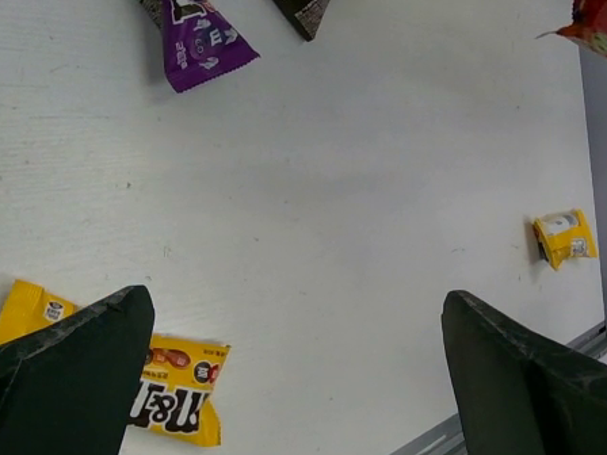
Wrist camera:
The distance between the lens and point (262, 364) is 36.5 centimeters.
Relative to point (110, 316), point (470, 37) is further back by 42.9 centimeters.
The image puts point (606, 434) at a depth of 6.4 centimeters.
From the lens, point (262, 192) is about 37.2 centimeters away.
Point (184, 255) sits 33.3 centimeters from the camera.
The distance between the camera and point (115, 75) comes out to 31.0 centimeters.
